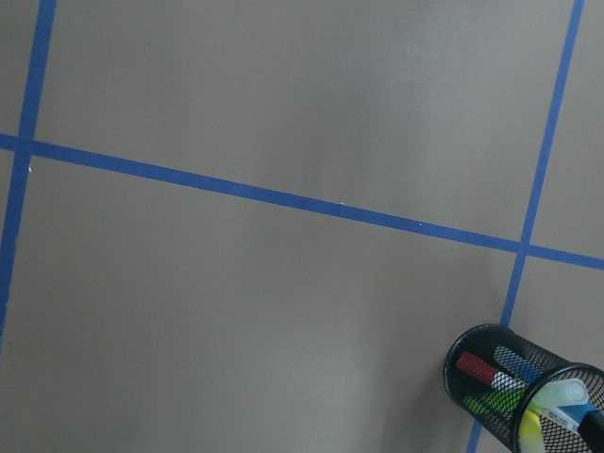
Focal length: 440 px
The 3D distance between the point at (158, 284) and the point at (585, 336) comes to 0.391 m.
The 3D distance between the point at (134, 226) and the point at (69, 358) comes to 0.106 m.
The 3D distance between the point at (30, 316) and the point at (63, 67) comes to 0.173 m.
Measured from the camera, the point at (30, 316) is 0.306 m away.
In terms of distance to the camera, between the point at (565, 101) and the point at (69, 358) the larger belongs to the point at (565, 101).
